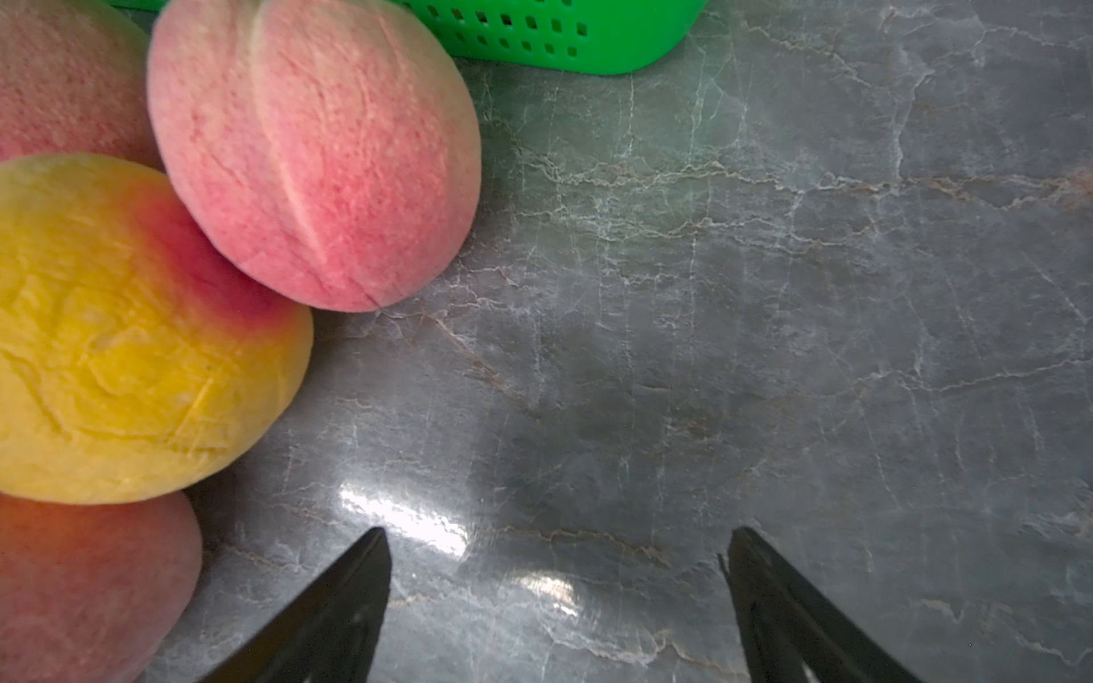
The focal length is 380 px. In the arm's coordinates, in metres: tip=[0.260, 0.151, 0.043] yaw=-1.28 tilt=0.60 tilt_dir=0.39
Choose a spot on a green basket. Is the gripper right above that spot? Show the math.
Green basket: pixel (590, 36)
Where the gripper would land: (562, 508)
Error right in the image ≈ 0.008 m
Error up in the image ≈ 0.135 m
Image right, in the arm's axes = (cos(yaw), sin(yaw)) = (cos(-1.28), sin(-1.28)) = (0.287, -0.958)
Image up, in the arm's axes = (-sin(yaw), cos(yaw)) = (0.958, 0.287)
Move = error right * image right + error up * image up = 0.008 * (0.287, -0.958) + 0.135 * (0.958, 0.287) = (0.132, 0.031) m
Target = tip + move = (0.260, 0.151) + (0.132, 0.031) = (0.392, 0.182) m
Length of the move = sqrt(0.132^2 + 0.031^2) = 0.136 m
Lined up (within 0.02 m)? 0.136 >= 0.02, so no
